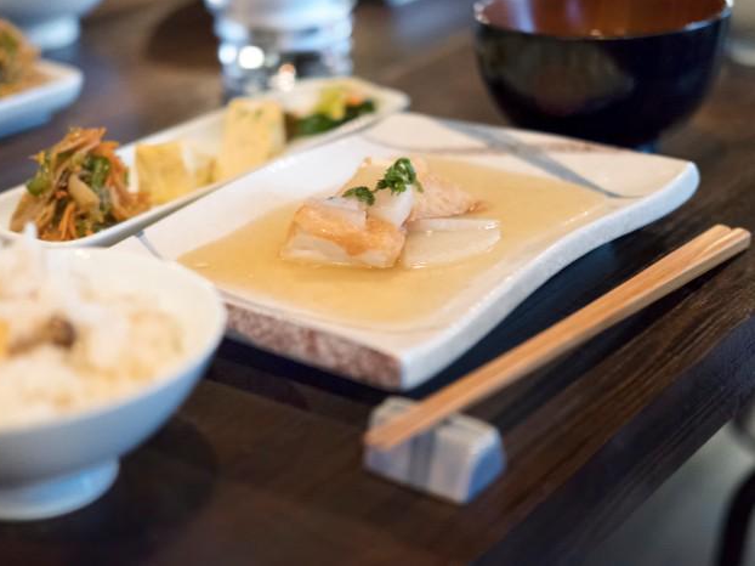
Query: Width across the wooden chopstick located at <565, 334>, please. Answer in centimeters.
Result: 1 cm
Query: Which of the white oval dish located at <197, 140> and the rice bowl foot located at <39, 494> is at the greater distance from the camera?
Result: The white oval dish
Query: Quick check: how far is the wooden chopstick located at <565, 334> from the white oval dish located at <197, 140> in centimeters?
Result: 29 cm
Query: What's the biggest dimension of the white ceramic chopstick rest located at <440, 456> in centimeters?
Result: 4 cm
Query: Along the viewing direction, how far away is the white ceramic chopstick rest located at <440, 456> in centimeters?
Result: 58 cm
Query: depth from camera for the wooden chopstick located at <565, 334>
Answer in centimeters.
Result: 62 cm
